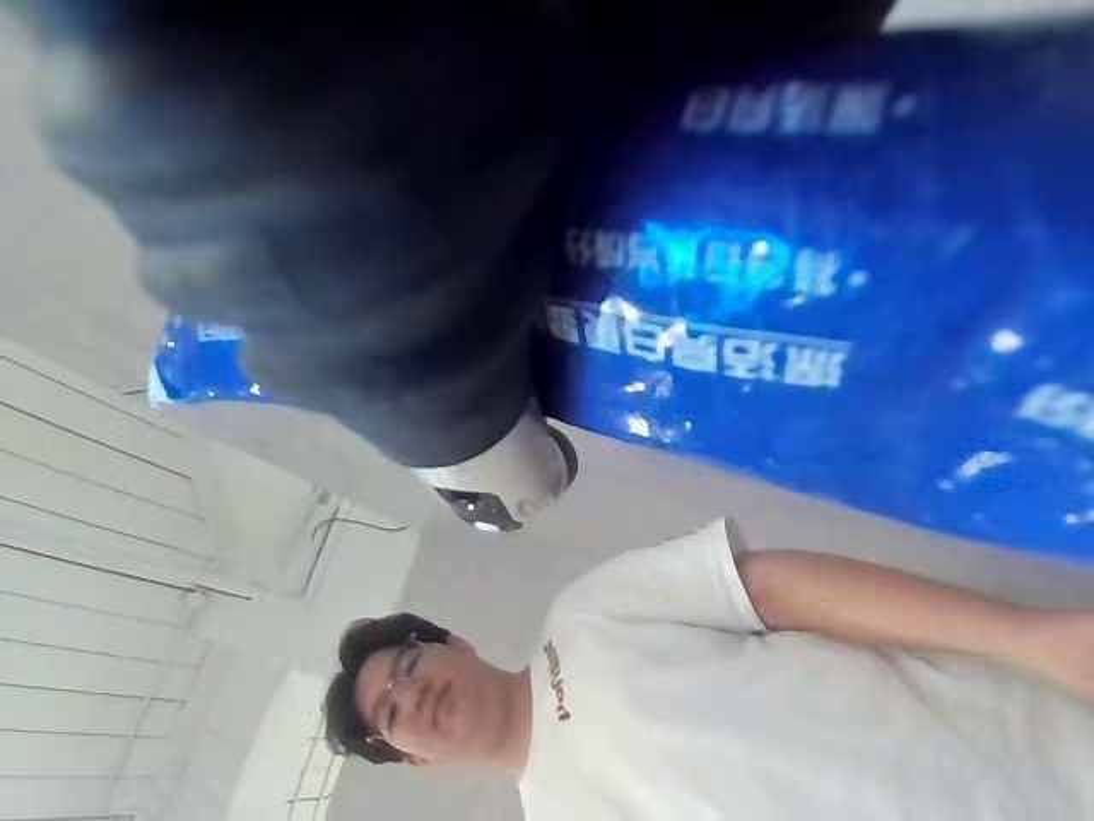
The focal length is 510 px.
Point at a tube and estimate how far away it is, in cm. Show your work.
Pixel: (819, 325)
Edges: (813, 57), (813, 493)
Size in the image = 493 − 57 = 436 px
Actual size ≈ 5.6 cm
Distance = focal length × actual size / size in the image = 510 × 5.6 / 436 = 6.6 cm
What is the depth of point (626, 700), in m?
0.563
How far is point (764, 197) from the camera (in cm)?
6.4
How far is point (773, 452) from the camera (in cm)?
7.7
